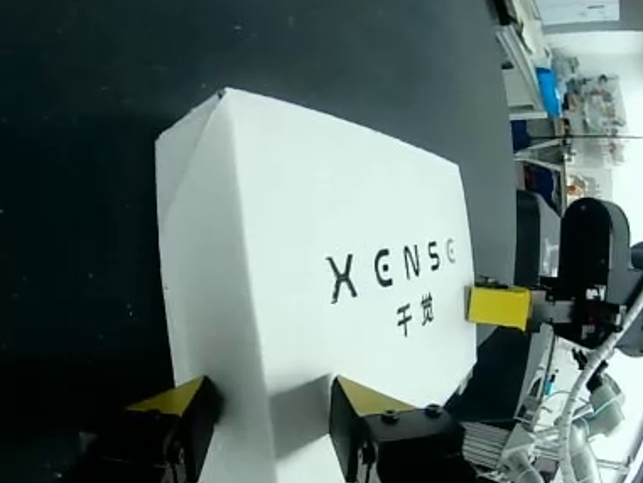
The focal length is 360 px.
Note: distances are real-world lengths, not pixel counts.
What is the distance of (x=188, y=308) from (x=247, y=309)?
0.090ft

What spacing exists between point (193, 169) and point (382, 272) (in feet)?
0.282

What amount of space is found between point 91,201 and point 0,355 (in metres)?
0.062

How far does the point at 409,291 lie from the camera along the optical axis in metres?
0.167

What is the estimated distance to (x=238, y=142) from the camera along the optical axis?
98mm

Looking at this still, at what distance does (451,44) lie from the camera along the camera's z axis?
0.358 m

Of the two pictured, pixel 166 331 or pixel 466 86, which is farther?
pixel 466 86

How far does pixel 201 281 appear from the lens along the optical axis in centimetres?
10.6

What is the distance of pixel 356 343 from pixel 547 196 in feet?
13.449

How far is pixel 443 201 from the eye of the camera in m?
0.210

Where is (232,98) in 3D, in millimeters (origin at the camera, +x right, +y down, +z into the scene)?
(-26, -43, 99)

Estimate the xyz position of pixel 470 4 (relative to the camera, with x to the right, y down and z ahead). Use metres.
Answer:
(0.268, -0.401, 0.470)

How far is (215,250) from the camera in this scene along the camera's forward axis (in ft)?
0.334

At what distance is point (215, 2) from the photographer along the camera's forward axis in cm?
13.2

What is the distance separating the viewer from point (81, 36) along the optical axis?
0.091 meters

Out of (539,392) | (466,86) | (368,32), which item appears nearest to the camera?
(368,32)

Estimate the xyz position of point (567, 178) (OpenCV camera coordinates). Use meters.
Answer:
(2.881, -0.749, 3.356)

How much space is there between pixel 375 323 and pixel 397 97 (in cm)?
18.2

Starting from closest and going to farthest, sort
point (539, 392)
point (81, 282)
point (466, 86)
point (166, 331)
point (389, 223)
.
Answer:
1. point (81, 282)
2. point (166, 331)
3. point (389, 223)
4. point (466, 86)
5. point (539, 392)

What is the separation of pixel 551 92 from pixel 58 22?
79.50 inches

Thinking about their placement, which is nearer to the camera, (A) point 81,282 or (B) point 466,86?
(A) point 81,282

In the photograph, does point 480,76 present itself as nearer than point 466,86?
No

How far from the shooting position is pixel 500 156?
50.0cm
